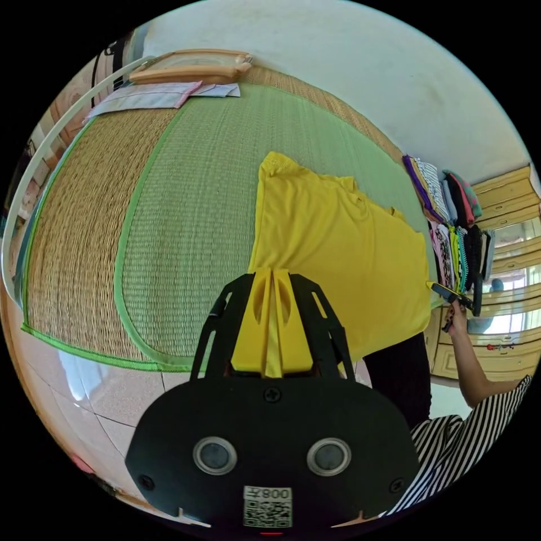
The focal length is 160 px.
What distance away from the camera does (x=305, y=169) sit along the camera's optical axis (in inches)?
11.40

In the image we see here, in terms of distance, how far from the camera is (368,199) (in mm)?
391

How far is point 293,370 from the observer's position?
0.202 feet

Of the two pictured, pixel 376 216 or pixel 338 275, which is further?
pixel 376 216

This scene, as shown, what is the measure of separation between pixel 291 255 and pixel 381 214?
1.174ft

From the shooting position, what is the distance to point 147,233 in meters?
0.186

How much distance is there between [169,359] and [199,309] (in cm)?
8.6

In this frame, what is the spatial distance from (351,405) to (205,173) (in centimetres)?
32.8

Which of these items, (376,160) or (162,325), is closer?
(162,325)

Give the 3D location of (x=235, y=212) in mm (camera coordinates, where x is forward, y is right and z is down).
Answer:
(244, -61, -104)

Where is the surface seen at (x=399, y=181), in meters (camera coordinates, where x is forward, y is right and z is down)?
(0.554, 0.630, -0.469)

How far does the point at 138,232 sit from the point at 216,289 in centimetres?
15.2

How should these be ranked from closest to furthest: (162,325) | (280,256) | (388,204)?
(162,325) < (280,256) < (388,204)

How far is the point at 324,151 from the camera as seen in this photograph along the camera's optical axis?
0.353m

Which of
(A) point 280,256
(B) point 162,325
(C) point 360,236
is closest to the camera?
(B) point 162,325

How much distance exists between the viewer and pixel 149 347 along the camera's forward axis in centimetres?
16.5

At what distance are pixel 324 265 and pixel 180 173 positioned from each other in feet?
1.008

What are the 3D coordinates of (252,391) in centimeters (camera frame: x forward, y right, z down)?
(4.8, -0.7, 4.1)

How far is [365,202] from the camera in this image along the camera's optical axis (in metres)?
0.371

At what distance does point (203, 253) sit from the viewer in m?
0.217

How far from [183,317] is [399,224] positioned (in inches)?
26.14

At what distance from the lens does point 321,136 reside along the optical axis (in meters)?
0.361

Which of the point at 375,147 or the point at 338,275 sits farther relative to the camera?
the point at 375,147
